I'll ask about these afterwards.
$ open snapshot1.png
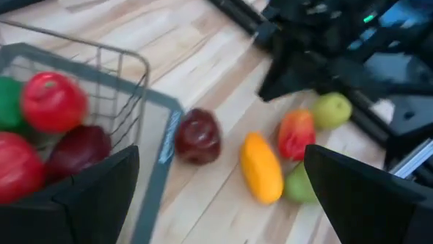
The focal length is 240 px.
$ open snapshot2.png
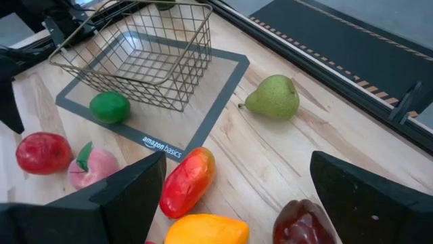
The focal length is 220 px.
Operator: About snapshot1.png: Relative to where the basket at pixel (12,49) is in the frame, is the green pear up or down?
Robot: Down.
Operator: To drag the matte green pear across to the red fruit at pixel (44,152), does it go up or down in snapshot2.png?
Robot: Down.
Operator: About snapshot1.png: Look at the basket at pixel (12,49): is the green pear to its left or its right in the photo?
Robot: Right.
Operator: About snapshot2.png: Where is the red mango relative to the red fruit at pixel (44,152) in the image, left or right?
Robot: Right.
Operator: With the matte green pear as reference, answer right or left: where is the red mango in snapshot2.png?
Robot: Left.
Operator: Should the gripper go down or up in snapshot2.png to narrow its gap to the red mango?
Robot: Down.
